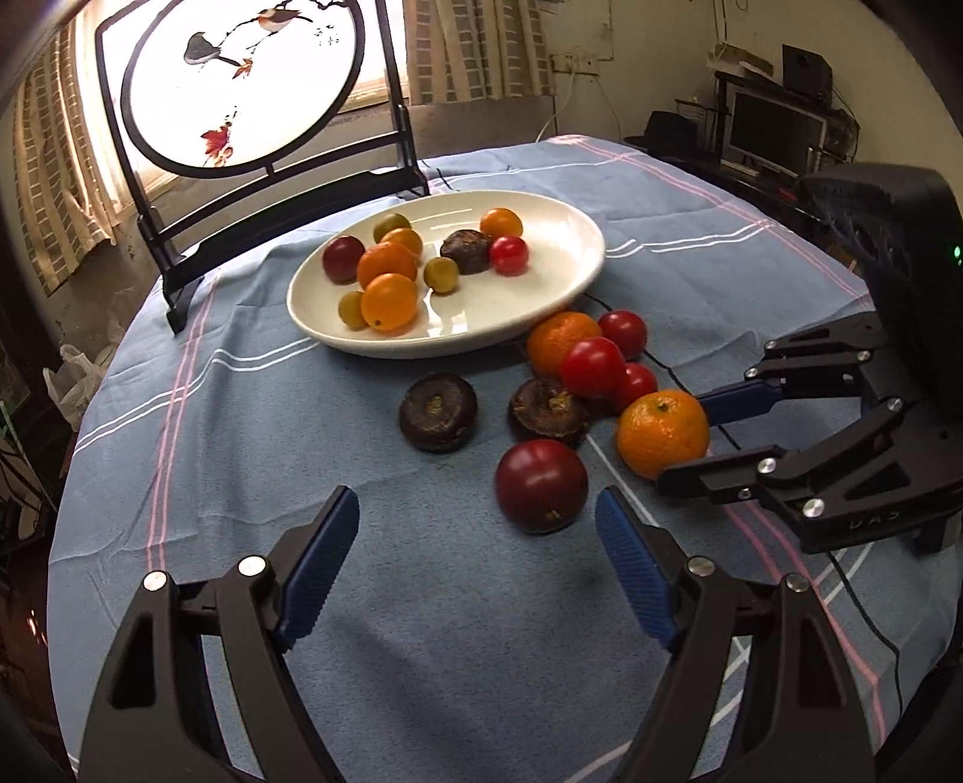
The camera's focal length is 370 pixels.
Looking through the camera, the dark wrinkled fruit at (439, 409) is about 7 inches away.
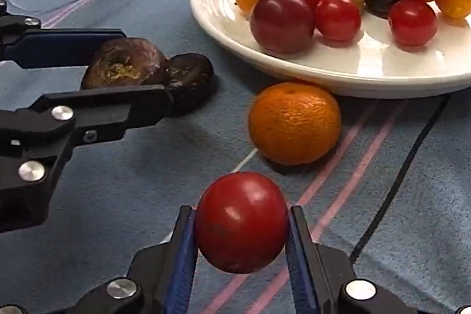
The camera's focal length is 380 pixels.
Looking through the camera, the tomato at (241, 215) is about 4 inches away.
